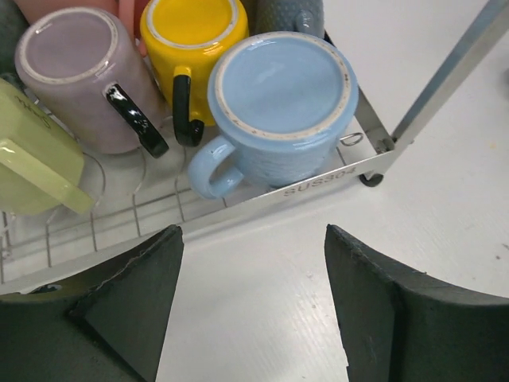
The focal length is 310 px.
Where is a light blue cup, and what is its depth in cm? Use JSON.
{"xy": [283, 95], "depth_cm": 20.9}
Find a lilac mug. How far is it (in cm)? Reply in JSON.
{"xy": [78, 59], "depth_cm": 21.7}
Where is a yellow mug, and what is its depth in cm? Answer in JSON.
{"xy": [186, 33], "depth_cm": 22.7}
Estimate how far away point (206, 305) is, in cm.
27.7
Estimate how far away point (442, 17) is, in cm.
43.0
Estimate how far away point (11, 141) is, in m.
0.20
